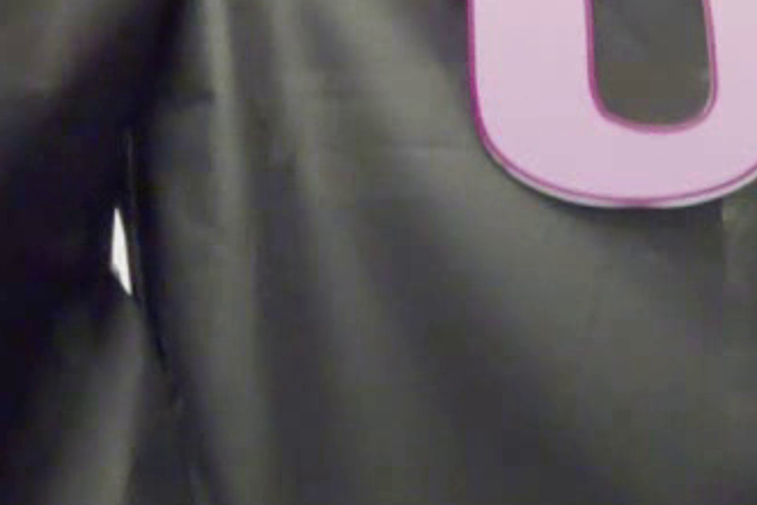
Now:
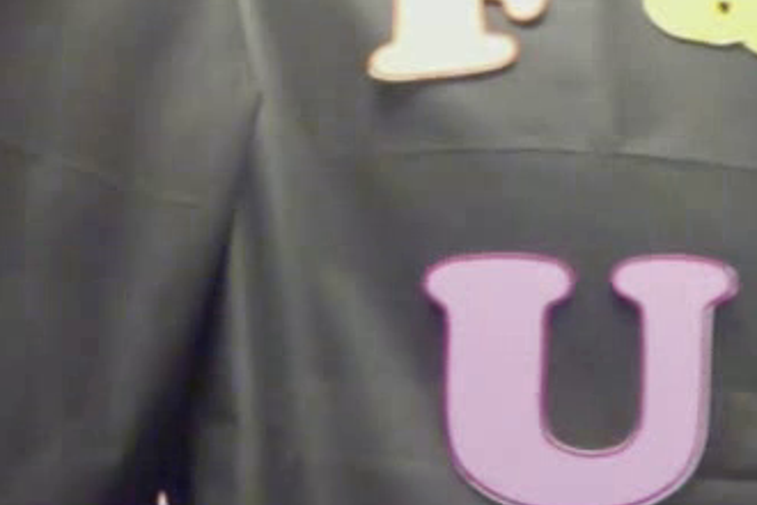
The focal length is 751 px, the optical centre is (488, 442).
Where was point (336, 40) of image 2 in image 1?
out of view
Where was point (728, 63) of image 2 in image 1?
out of view
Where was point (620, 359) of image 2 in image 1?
[681, 30]
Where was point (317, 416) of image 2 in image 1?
[312, 113]
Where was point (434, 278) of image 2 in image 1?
out of view
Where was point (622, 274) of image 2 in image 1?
out of view
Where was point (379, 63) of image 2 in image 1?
out of view
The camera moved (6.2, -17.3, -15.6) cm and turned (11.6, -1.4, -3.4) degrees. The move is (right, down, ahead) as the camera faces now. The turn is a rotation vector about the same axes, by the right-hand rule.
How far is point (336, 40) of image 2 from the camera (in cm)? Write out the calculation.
Match in image 1: out of view, so can't triangulate
Depth: about 76.6 cm
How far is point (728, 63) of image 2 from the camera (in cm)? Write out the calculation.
Match in image 1: out of view, so can't triangulate
Depth: about 75.8 cm
